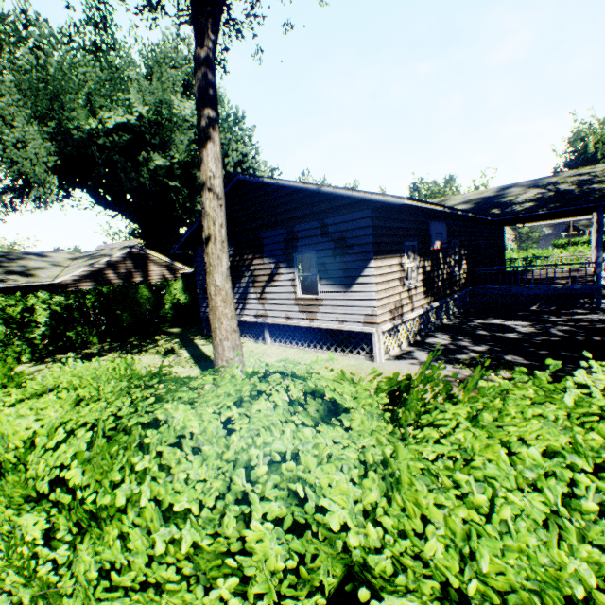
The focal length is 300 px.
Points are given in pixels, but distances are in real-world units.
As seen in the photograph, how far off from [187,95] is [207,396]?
1613 inches

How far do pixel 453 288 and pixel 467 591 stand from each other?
14412mm

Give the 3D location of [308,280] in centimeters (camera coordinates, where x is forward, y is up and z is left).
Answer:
(2169, 159, -44)

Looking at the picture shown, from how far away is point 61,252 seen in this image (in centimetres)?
2316

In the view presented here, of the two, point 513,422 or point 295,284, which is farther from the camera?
point 295,284

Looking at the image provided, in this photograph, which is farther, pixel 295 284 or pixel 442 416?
pixel 295 284

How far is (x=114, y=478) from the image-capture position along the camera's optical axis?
1928mm

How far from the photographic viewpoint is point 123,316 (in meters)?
16.2

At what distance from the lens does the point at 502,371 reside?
7.59 meters

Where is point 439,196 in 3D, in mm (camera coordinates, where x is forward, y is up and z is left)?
(72938, 25642, -32936)

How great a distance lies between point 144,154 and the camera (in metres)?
22.4

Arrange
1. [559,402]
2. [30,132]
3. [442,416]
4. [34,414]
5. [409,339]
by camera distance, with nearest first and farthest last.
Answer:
[442,416] → [559,402] → [34,414] → [409,339] → [30,132]

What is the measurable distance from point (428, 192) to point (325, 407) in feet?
252

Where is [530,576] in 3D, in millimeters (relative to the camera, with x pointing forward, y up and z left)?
(1238, -1120, -935)

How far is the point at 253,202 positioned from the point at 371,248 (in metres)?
5.44

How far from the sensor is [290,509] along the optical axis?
5.00ft

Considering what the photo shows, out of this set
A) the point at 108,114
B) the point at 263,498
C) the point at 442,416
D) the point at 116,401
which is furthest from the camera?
the point at 108,114

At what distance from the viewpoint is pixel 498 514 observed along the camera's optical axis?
1.24 meters

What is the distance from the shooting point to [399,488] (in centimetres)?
133

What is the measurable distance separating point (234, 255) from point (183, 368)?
5.14 m

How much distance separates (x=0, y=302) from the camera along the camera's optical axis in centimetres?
1248

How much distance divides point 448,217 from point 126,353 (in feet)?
49.7

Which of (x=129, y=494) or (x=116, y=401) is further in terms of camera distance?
(x=116, y=401)
